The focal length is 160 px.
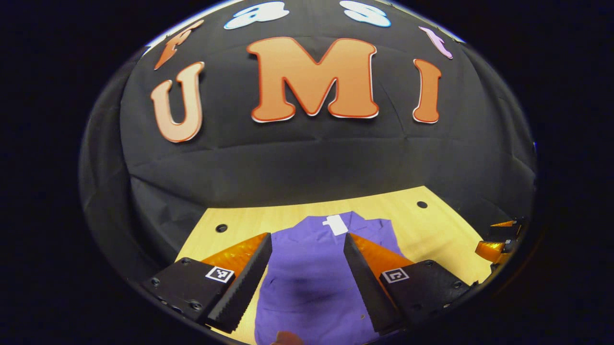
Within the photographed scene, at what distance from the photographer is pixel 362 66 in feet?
0.948

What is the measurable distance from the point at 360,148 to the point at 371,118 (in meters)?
0.117

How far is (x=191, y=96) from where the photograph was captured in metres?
0.309

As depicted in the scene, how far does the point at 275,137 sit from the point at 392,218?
0.524 m

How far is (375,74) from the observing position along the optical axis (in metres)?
0.300

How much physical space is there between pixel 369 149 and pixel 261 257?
1.513ft

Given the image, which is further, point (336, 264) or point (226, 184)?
point (226, 184)

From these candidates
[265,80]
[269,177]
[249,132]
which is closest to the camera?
[265,80]

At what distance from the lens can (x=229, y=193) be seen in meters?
0.556

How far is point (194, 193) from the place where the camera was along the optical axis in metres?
0.538

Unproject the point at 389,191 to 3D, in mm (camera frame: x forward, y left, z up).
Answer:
(615, -375, -77)

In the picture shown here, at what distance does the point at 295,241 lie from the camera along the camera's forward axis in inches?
18.11

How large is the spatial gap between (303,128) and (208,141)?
30.7cm

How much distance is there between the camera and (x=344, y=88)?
337mm

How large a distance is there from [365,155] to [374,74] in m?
0.302

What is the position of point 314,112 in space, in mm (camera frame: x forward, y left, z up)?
(387, -25, 197)

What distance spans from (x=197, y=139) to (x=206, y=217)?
0.415 meters

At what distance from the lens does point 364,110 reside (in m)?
0.372

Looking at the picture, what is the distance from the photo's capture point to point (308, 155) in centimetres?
48.3

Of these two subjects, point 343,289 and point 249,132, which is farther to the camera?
point 249,132

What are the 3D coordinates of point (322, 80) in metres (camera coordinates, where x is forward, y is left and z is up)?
(0.326, -0.043, 0.283)

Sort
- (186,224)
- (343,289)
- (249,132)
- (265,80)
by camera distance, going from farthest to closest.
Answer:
(186,224), (249,132), (265,80), (343,289)

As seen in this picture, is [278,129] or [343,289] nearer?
[343,289]
